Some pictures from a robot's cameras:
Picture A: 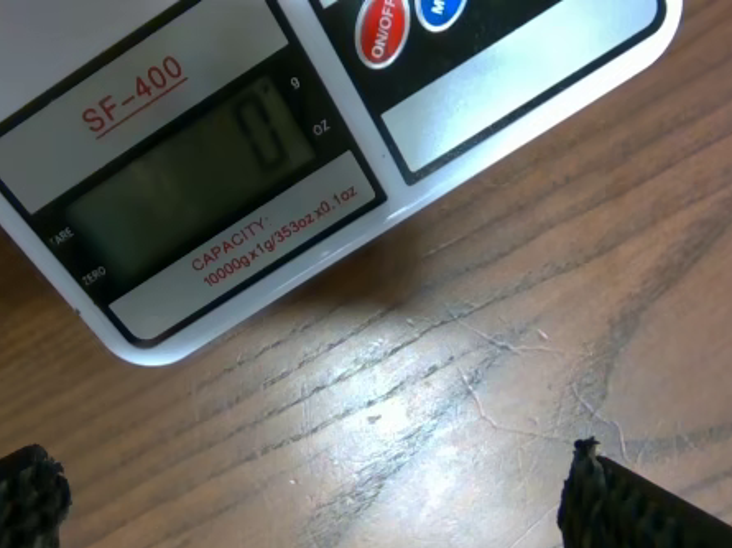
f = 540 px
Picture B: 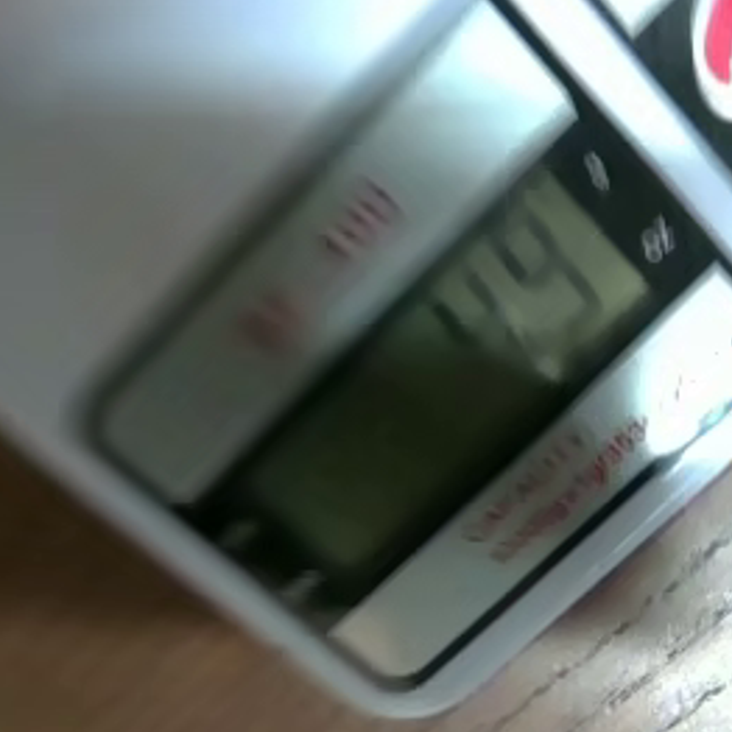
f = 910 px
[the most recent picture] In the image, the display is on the right.
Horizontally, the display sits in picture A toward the left.
